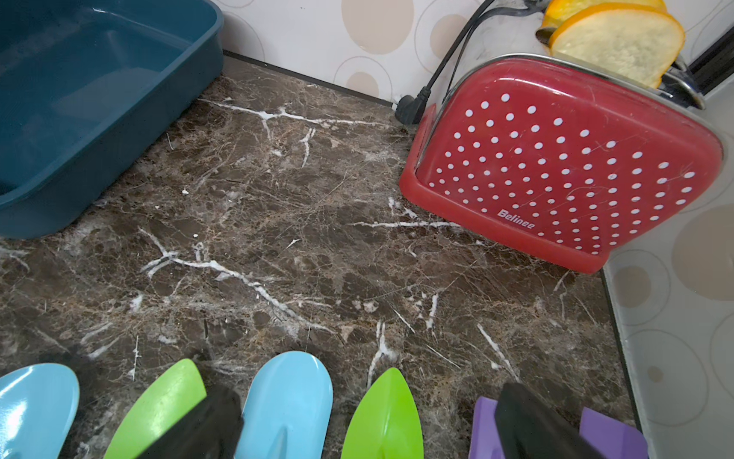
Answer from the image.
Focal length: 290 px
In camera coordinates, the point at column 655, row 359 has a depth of 14.1 inches.
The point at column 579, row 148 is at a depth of 10.0 inches.
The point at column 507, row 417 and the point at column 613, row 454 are 11.2 inches apart.
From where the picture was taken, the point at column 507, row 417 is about 3.5 inches away.
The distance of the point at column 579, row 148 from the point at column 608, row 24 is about 3.5 inches.
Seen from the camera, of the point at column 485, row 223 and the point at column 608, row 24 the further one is the point at column 485, row 223.
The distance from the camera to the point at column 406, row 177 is 14.4 inches.
